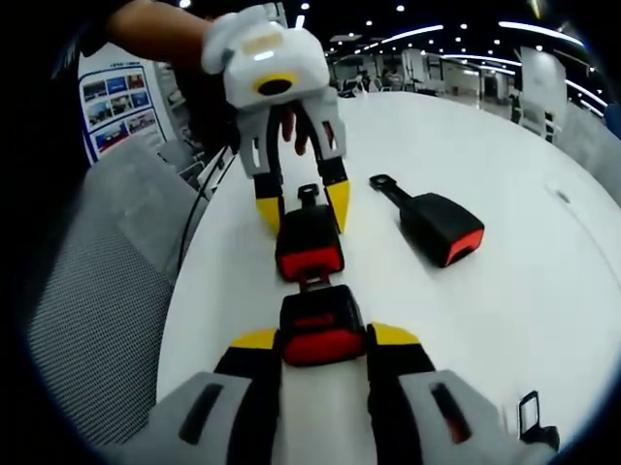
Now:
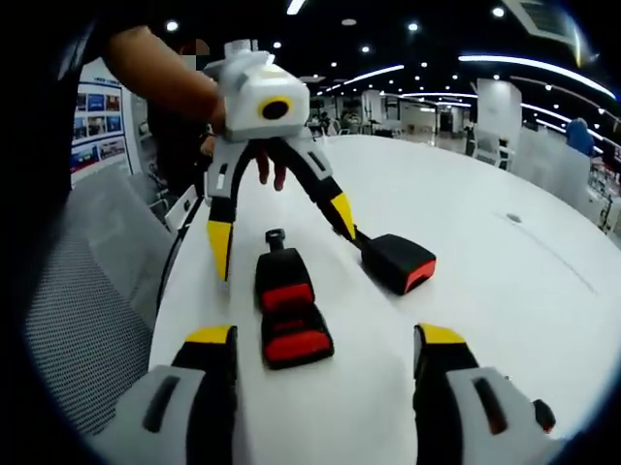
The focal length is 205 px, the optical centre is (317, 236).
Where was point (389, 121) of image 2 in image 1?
[432, 81]
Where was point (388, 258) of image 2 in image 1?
[430, 222]
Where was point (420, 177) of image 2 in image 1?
[466, 138]
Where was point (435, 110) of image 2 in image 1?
[478, 74]
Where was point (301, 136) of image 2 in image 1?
moved
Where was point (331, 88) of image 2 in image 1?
[369, 47]
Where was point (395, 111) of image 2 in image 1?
[438, 72]
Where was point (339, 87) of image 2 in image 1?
[377, 46]
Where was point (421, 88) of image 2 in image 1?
[463, 50]
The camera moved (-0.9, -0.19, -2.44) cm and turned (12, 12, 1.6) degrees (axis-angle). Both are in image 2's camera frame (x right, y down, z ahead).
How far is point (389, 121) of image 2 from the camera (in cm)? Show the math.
In image 1: (432, 81)
Lens distortion: too large to triangulate
Depth by eye ~ 500.7 cm
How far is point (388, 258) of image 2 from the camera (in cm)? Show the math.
In image 1: (430, 222)
Lens distortion: too large to triangulate
Depth by eye ~ 18.6 cm
